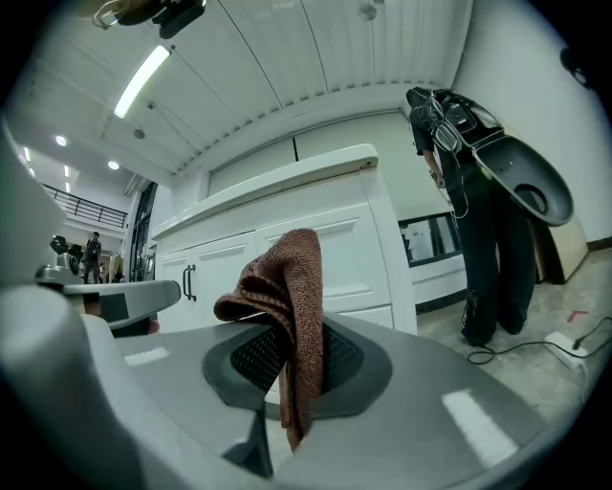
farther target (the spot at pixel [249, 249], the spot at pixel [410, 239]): the spot at pixel [410, 239]
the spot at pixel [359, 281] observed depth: 28.5 cm
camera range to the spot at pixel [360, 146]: 30.5 cm
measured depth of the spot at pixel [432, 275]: 101.8 cm
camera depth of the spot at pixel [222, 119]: 170.5 cm
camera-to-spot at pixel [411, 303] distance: 24.5 cm
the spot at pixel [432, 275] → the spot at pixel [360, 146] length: 134.1 cm
